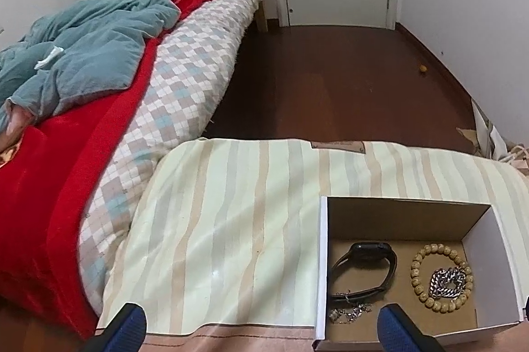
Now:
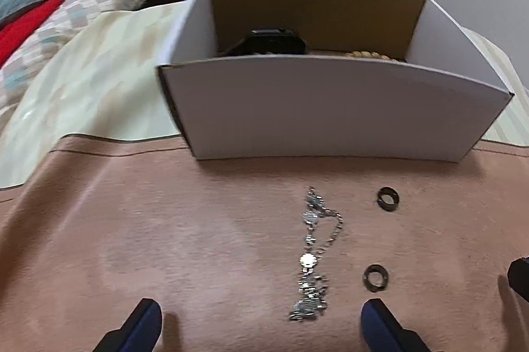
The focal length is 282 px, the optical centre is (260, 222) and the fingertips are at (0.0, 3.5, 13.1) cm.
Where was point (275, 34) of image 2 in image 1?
[374, 249]
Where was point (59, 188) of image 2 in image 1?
out of view
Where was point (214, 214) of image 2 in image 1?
out of view
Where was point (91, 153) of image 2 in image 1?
[233, 335]
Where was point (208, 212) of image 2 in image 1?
out of view
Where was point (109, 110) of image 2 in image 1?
[248, 307]
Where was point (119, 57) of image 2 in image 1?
[234, 225]
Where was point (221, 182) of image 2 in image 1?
out of view
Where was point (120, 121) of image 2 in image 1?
[254, 312]
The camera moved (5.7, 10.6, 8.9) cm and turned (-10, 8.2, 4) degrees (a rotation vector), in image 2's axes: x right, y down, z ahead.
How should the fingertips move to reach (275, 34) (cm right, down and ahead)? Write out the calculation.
Match in image 1: (374, 249)
Lens distortion: too large to triangulate
Depth by eye ≈ 16.4 cm
Right of the camera ≈ 1.0 cm
Down from the camera ≈ -13.1 cm
From the fingertips = (right, down, depth) − fingertips = (1.0, -13.1, 16.4) − (0.0, 3.5, 13.1) = (1.0, -16.6, 3.3) cm
Between the fingers? no
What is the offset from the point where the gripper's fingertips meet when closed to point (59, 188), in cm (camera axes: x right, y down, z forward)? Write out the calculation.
Match in image 1: out of view, so can't triangulate
Depth by eye ≈ 14.3 cm
Right of the camera ≈ -12.6 cm
Down from the camera ≈ -2.2 cm
From the fingertips = (right, down, depth) − fingertips = (-12.6, -2.2, 14.3) − (0.0, 3.5, 13.1) = (-12.6, -5.7, 1.2) cm
Between the fingers? no
